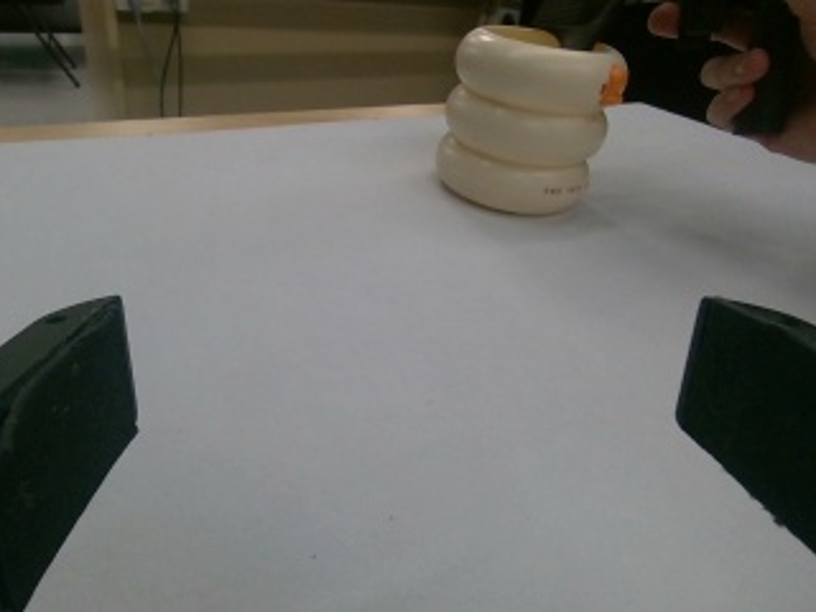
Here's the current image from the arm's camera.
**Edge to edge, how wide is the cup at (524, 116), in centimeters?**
Just about 9.8 cm.

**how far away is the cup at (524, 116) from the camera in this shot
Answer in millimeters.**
That's 322 mm.

